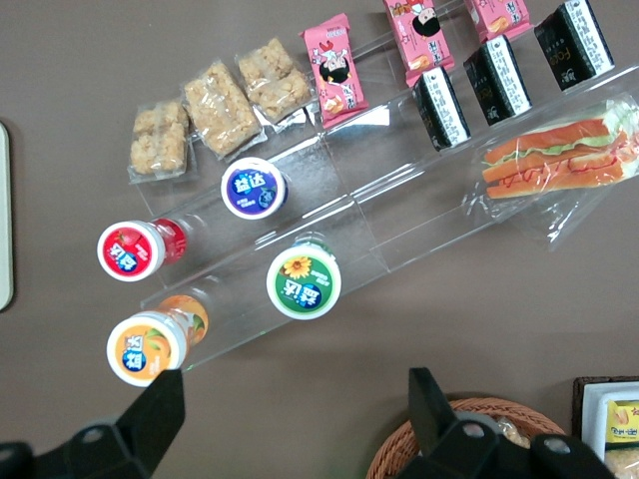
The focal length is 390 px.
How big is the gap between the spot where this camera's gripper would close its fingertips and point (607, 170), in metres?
0.250

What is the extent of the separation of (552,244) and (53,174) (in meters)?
0.674

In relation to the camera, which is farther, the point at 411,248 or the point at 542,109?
the point at 411,248

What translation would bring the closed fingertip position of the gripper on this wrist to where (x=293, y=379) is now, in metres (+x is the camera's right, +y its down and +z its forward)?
(-0.033, 0.139, 0.374)

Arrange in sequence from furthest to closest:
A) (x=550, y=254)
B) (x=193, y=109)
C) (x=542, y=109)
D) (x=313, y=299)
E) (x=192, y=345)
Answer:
(x=550, y=254)
(x=193, y=109)
(x=542, y=109)
(x=192, y=345)
(x=313, y=299)

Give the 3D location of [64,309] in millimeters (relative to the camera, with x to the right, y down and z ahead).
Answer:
(-355, 96, 522)

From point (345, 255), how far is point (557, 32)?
32.9 centimetres

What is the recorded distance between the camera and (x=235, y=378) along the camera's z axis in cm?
52.9

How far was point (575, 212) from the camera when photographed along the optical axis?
1.665 feet

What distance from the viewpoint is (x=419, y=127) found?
49.8 cm

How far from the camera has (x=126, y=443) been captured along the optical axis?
101 millimetres

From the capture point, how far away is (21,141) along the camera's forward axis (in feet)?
1.656

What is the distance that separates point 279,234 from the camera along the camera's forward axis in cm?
50.9

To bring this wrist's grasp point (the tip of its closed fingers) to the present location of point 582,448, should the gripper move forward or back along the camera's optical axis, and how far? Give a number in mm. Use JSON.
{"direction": "back", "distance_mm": 67}

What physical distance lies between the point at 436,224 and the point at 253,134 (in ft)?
0.856

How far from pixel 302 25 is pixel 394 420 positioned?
54.3cm

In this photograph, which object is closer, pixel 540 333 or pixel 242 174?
pixel 242 174

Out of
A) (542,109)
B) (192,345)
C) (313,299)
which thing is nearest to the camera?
(313,299)

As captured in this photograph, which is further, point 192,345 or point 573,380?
point 573,380

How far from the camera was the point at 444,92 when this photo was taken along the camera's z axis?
0.357 m

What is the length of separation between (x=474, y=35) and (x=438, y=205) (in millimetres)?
220

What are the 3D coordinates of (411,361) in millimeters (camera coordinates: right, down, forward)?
(120, 167, 526)

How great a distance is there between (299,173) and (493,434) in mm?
436

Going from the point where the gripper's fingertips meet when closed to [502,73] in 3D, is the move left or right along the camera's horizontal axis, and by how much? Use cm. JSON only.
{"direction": "right", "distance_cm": 17.6}

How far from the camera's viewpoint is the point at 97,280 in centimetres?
51.8

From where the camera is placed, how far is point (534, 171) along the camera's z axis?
30.7 centimetres

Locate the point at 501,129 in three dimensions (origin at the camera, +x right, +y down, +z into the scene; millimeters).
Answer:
(167, -104, 359)
